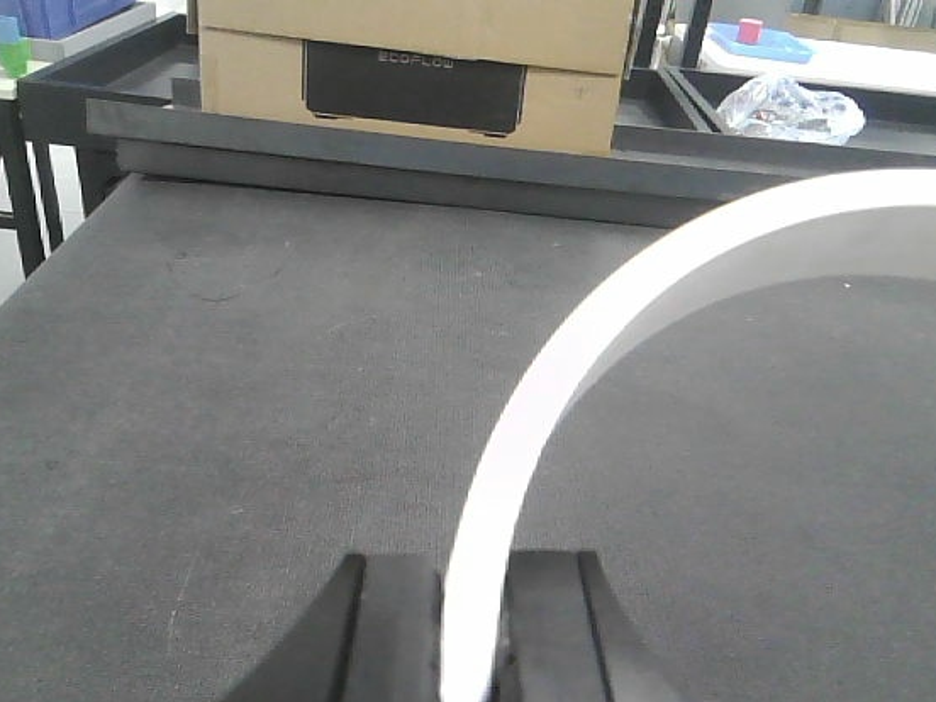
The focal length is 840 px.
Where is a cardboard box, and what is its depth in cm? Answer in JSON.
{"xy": [509, 77], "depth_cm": 93.0}
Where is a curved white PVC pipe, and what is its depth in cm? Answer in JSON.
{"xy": [916, 224], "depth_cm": 14.5}
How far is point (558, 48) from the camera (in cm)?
91.4
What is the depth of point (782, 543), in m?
0.544
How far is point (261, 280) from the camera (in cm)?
78.8
